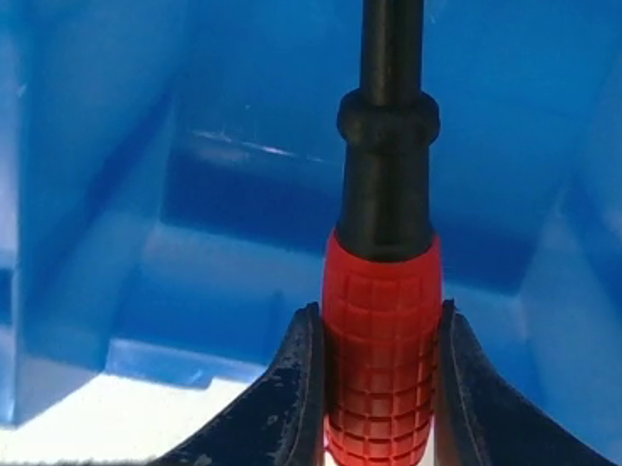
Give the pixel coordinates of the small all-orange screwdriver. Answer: I don't see any small all-orange screwdriver in this image.
Compute the depth of the screwdriver at pixel (382, 343) in camera coordinates. Answer: Maybe 12.5 cm.
